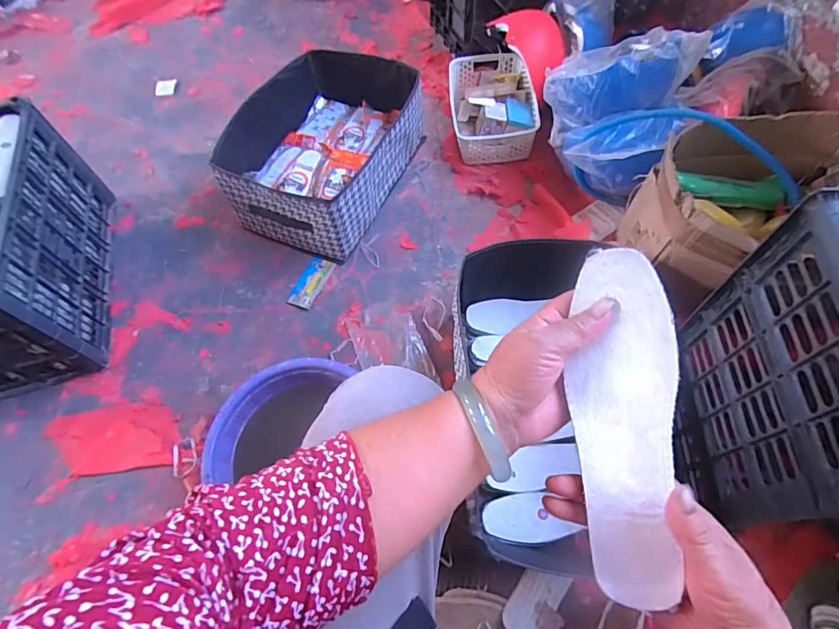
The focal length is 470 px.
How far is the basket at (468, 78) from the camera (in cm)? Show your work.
Endpoints: (494, 53), (494, 163)
Actual size ≈ 27.5 cm
Size in pixels = 163 - 53 = 110 px
Distance = focal length × actual size / size in pixels = 470 × 27.5 / 110 = 117.5 cm
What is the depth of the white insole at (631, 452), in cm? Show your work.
Endpoints: (617, 248), (627, 607)
Actual size ≈ 23.9 cm
Size in pixels = √((627 - 617)² + (607 - 248)²) = 359 px
Distance = focal length × actual size / size in pixels = 470 × 23.9 / 359 = 31.3 cm
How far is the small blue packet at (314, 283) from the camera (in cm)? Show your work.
Endpoints: (325, 260), (296, 306)
Actual size ≈ 11.8 cm
Size in pixels = √((325 - 296)² + (306 - 260)²) = 54 px
Distance = focal length × actual size / size in pixels = 470 × 11.8 / 54 = 102.7 cm
